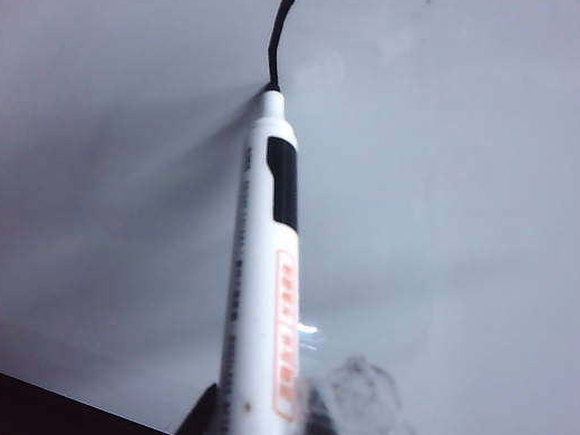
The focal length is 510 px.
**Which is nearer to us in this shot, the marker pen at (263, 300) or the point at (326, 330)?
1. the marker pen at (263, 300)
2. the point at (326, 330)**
1

